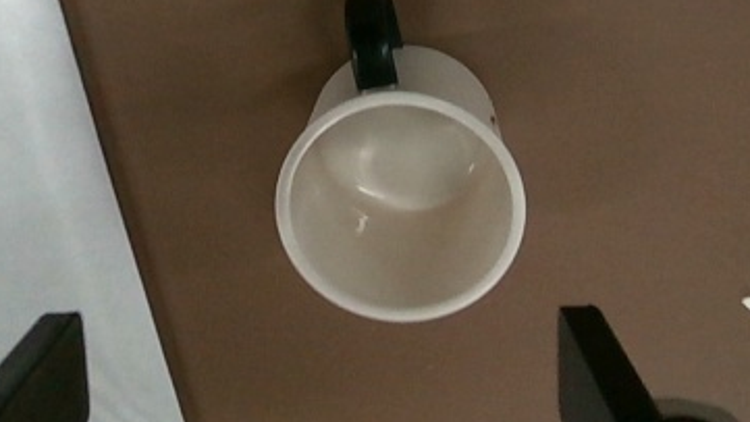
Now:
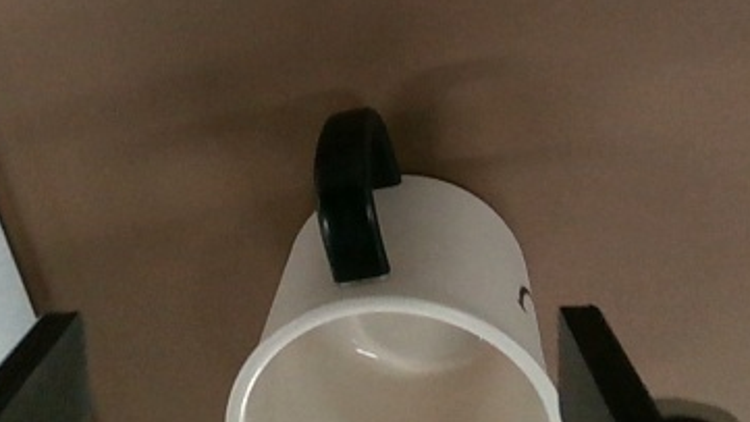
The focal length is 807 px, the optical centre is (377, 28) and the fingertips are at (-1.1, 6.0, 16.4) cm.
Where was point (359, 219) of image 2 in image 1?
[378, 43]
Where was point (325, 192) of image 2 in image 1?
[352, 30]
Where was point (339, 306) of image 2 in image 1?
[365, 100]
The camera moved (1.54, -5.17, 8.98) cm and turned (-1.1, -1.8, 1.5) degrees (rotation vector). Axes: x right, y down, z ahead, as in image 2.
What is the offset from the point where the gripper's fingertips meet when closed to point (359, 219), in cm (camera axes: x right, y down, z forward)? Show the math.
Same point in image 1: (378, 43)
Lens distortion: small
Without the rotation = (378, 43) rotated by (1.1, 1.8, -1.5) degrees = (404, 27)
Disparity in y = 27 − 219 = -192 px
Pixels from centre = 27 − 28 = -1 px
Depth = (focal length × move down − pixels from centre × move ahead) / disparity = (807 × (-5.17) − (-1) × 8.98) / (-192) = (-4172.19 − (-8.98)) / (-192) = -4163.21 / (-192) = 21.7 cm
Right of the camera = (x − centre x) × depth / focal length = (359 − 377) × 21.7 / 807 = -0.5 cm
Down from the camera = (y − centre y) × depth / focal length = (219 − 28) × 21.7 / 807 = 5.1 cm
From the fingertips = (right, down, depth) − fingertips = (-0.5, 5.1, 21.7) − (-1.1, 6.0, 16.4) = (0.6, -0.9, 5.3) cm
Between the fingers? no
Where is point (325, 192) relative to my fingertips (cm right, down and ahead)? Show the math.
Same point in image 1: (352, 30)
Lens distortion: small
Without the rotation = (352, 30) rotated by (1.1, 1.8, -1.5) degrees = (377, 15)
Disparity in y = 15 − 192 = -177 px
Pixels from centre = 15 − 28 = -13 px
Depth = (focal length × move down − pixels from centre × move ahead) / disparity = (807 × (-5.17) − (-13) × 8.98) / (-177) = (-4172.19 − (-116.74)) / (-177) = -4055.45 / (-177) = 22.9 cm
Right of the camera = (x − centre x) × depth / focal length = (325 − 377) × 22.9 / 807 = -1.5 cm
Down from the camera = (y − centre y) × depth / focal length = (192 − 28) × 22.9 / 807 = 4.7 cm
From the fingertips = (right, down, depth) − fingertips = (-1.5, 4.7, 22.9) − (-1.1, 6.0, 16.4) = (-0.4, -1.3, 6.5) cm
Between the fingers? no
